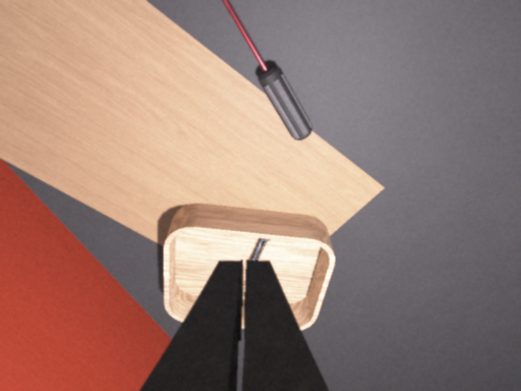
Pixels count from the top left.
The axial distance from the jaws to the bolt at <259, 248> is 0.271m.
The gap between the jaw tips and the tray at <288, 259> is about 0.383m.
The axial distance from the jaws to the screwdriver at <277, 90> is 0.263m.
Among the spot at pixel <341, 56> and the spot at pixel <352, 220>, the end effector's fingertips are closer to the spot at pixel <341, 56>.
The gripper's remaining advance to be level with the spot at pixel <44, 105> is 0.286m.
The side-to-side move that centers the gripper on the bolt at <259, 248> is 0.005m right.
